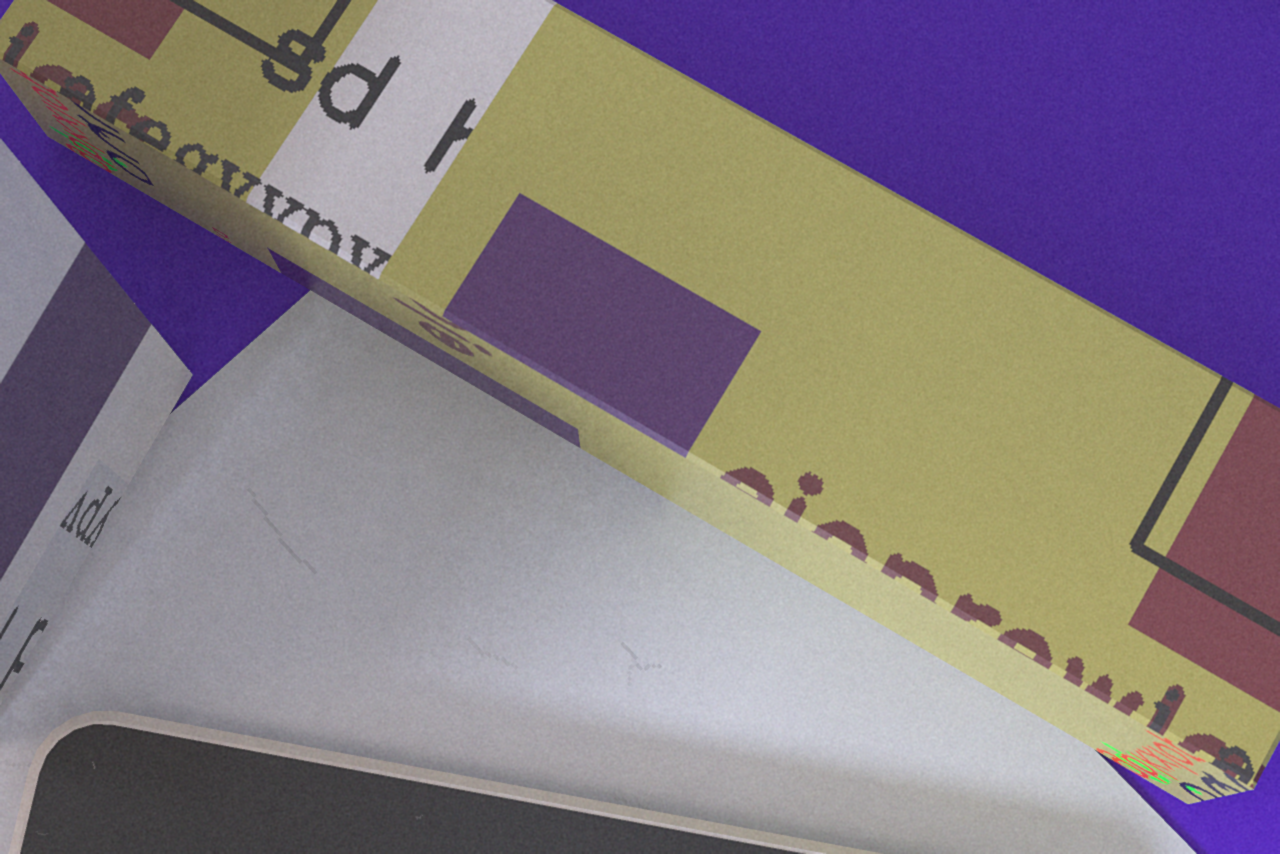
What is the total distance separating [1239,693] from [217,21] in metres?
0.161

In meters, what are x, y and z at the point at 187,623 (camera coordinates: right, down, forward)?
(-0.065, 0.028, 0.324)

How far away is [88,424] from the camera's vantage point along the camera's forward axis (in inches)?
11.77

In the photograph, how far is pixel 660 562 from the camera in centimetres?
32.6

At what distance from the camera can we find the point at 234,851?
30.9 cm

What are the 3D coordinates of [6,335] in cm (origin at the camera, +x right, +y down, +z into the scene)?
(-7.3, -1.0, 25.8)

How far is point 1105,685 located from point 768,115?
0.345 feet

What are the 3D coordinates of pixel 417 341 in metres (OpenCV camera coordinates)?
(-0.032, -0.012, 0.324)

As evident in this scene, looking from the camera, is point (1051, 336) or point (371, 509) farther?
point (371, 509)

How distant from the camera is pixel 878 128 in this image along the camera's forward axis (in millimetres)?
341

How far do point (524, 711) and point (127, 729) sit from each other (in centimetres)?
5.5

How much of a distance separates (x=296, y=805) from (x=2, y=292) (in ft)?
0.303

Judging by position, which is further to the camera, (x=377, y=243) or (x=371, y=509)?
(x=371, y=509)

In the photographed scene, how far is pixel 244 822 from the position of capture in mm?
310

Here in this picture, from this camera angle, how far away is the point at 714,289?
29.7 centimetres

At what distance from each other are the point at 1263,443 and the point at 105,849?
0.165 m

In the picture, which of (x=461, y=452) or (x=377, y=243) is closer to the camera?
(x=377, y=243)

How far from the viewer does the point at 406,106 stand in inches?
11.92

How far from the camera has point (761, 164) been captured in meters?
0.301

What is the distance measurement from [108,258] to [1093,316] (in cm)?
14.5

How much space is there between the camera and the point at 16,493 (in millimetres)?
286
